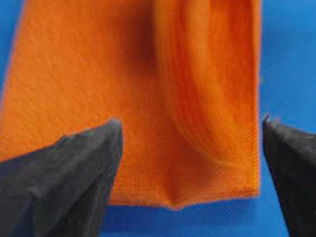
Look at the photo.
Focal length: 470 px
point [207, 97] ↔ the towel at pixel [133, 80] distance (cm)	4.7
the towel at pixel [133, 80] depth (from camera) (cm)	26.7
point [307, 92] range from camera (cm)	26.2
point [222, 26] distance from viewpoint (cm)	27.2
point [222, 26] distance from point [50, 36] (cm)	10.3
point [207, 97] depth (cm)	24.4
camera-to-point [50, 36] distance (cm)	28.4
lens-to-point [92, 38] distance (cm)	28.0
